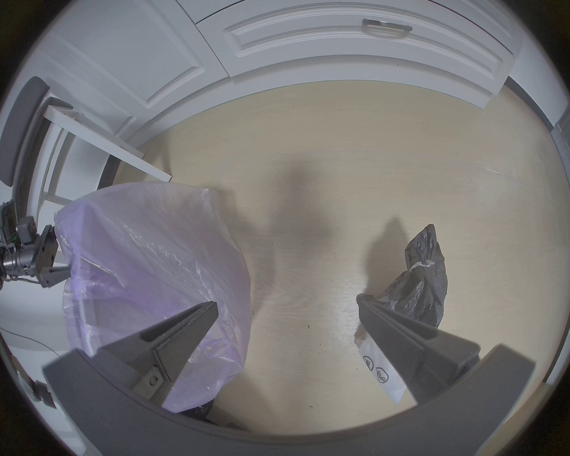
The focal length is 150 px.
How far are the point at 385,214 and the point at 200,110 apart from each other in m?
0.650

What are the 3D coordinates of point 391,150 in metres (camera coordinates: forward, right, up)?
(0.242, 0.206, 0.150)

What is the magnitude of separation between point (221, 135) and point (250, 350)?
1.692 feet

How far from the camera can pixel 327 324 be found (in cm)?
21.8

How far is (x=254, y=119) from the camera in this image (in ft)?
1.148

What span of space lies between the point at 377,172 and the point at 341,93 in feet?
0.812

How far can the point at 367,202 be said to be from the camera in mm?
239

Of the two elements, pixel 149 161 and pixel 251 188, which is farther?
pixel 149 161

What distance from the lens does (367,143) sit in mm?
257

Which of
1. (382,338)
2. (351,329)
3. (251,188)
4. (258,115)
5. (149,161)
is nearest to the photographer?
(382,338)

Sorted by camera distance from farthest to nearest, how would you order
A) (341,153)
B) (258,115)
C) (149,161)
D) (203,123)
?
1. (149,161)
2. (203,123)
3. (258,115)
4. (341,153)

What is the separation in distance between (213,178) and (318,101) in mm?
321

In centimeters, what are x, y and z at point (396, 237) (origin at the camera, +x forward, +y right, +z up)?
(21.5, 18.0, -1.5)

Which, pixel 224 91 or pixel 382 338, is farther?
pixel 224 91

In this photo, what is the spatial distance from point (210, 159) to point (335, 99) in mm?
354

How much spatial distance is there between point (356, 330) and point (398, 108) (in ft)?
1.542

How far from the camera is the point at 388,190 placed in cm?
23.2

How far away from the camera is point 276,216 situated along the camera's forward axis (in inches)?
11.03

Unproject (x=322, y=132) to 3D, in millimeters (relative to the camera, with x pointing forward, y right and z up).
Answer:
(288, 81, 202)

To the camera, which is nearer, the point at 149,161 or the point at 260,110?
the point at 260,110

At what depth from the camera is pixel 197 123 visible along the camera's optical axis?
0.427m

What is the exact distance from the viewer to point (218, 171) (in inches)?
13.54

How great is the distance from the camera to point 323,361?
0.666 feet
